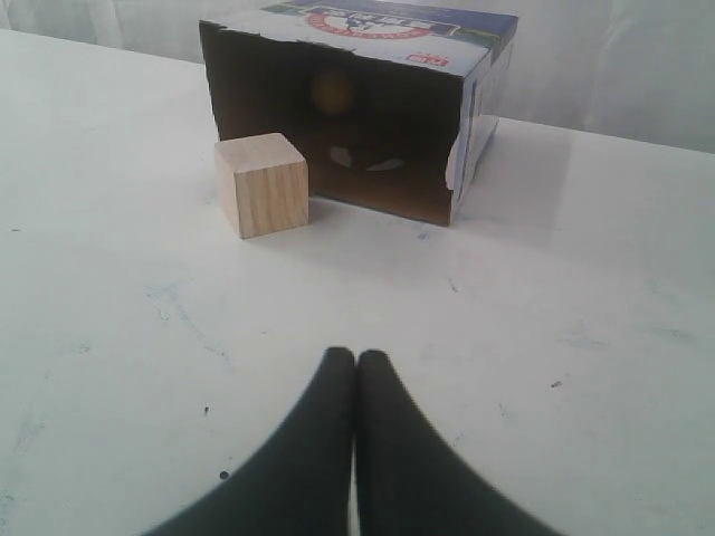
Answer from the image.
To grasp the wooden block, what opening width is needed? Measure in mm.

77

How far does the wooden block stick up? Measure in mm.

61

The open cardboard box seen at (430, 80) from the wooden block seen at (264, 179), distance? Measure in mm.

147

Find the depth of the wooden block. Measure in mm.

429

